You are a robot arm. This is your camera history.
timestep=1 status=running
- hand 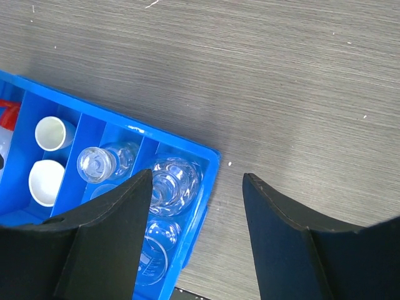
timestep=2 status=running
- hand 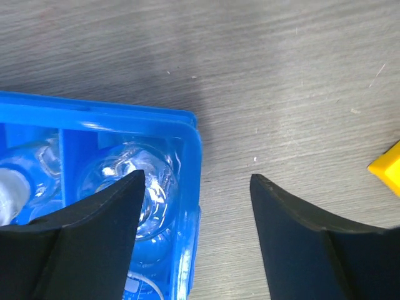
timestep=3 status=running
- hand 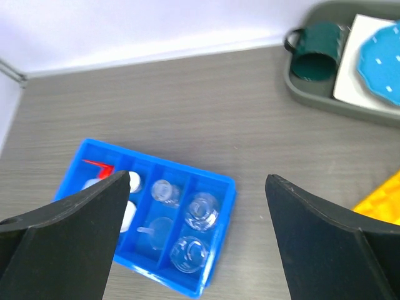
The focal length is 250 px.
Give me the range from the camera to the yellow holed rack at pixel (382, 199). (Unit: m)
Roughly 0.415 m.
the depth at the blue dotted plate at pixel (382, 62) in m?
Estimated at 0.441 m.
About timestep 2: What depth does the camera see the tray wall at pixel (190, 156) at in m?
Depth: 0.138 m.
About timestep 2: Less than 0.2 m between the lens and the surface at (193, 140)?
yep
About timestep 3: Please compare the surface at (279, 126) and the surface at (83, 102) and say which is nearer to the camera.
Going with the surface at (279, 126).
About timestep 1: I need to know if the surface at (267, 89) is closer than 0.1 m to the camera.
nope
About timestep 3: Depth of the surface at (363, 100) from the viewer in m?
Estimated at 0.456 m.
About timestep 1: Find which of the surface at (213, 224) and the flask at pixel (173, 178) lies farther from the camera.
I think the surface at (213, 224).
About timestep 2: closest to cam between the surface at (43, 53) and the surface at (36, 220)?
the surface at (36, 220)
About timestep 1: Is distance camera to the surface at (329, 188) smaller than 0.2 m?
nope
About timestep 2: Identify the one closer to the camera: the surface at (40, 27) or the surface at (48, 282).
The surface at (48, 282), by the look of it.
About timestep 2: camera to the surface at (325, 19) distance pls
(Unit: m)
It's about 0.193 m away.
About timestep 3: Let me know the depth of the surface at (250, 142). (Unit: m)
Roughly 0.526 m from the viewpoint.
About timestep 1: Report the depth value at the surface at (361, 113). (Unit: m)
About 0.294 m from the camera.
